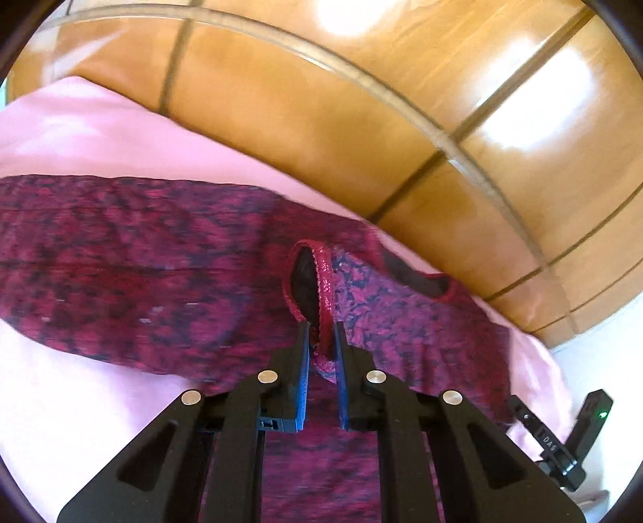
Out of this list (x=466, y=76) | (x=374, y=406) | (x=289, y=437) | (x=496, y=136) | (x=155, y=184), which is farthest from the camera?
(x=496, y=136)

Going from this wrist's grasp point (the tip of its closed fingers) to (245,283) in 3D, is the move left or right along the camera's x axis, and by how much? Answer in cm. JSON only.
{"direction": "left", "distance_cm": 5.3}

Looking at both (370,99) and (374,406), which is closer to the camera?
(374,406)

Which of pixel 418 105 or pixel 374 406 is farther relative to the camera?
pixel 418 105

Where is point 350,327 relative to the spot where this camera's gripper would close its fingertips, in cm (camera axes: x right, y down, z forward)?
(2.3, 1.5, 7.0)

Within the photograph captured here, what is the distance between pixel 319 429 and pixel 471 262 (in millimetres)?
443

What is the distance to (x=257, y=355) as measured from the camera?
146 millimetres

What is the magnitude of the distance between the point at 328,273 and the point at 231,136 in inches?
11.62

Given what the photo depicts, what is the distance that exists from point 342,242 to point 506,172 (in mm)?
293

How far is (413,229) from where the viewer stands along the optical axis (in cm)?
40.7

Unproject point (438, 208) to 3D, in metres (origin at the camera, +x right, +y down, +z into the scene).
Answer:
(0.188, -0.095, 0.365)

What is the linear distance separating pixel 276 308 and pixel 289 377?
9.1cm

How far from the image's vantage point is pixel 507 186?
302 mm

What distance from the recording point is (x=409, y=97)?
246mm

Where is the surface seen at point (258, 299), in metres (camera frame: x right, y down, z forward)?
(-0.044, 0.023, 0.164)

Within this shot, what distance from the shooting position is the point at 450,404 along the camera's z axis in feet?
0.201

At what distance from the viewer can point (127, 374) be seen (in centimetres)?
10.7

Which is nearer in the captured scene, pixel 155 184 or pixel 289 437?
pixel 289 437

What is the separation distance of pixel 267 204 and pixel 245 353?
5.11 inches

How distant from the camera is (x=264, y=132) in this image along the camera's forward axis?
308mm

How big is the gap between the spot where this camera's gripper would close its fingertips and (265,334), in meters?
0.046

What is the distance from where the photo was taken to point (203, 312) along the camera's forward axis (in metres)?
0.139

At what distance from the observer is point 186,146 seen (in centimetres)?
23.5

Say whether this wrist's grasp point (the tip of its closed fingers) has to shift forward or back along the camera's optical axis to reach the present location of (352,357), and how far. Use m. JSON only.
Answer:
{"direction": "back", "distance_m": 0.037}

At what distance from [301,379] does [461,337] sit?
282 mm

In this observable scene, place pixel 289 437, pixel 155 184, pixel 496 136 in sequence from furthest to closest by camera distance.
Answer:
pixel 496 136 > pixel 155 184 > pixel 289 437

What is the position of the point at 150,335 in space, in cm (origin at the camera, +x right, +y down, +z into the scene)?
(-10.0, 4.0, 11.4)
